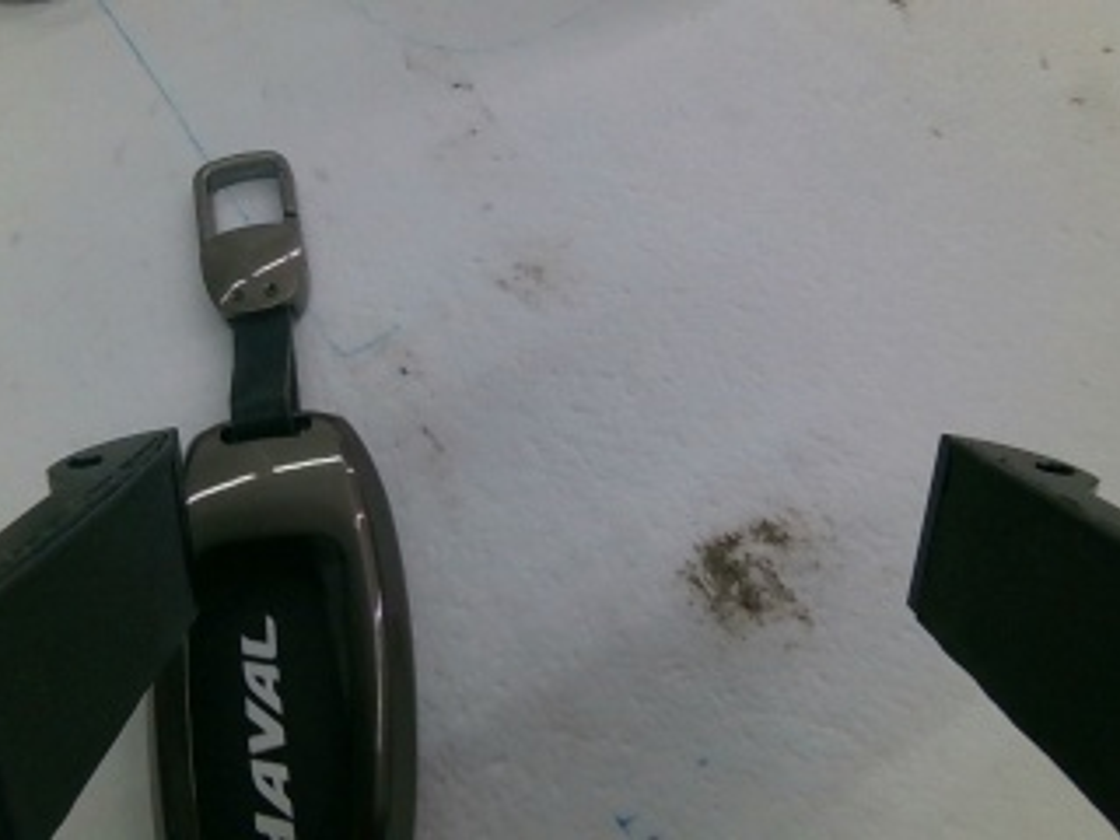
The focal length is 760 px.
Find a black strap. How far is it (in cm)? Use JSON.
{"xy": [260, 393], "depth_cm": 13.8}
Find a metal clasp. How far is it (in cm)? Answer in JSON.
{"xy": [250, 253], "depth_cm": 15.3}
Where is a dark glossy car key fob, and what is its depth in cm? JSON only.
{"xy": [288, 684], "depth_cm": 12.2}
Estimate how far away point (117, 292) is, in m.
0.161
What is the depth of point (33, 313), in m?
0.159
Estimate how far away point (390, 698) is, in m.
0.119
